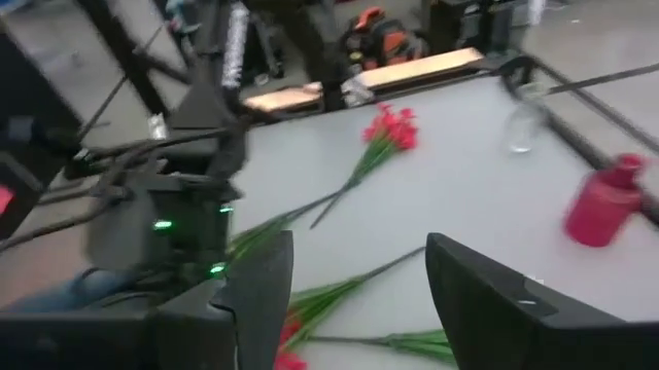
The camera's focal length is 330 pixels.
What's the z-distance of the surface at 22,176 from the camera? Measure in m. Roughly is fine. That's 2.10m.
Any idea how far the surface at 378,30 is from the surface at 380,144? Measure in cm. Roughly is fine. Straight line: 137cm.
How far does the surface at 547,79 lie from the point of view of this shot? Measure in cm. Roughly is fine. The surface at 547,79 sits about 216cm away.
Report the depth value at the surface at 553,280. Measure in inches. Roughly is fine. About 16in from the camera.
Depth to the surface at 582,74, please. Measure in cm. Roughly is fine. Roughly 212cm.
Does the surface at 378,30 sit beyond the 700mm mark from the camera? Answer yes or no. Yes
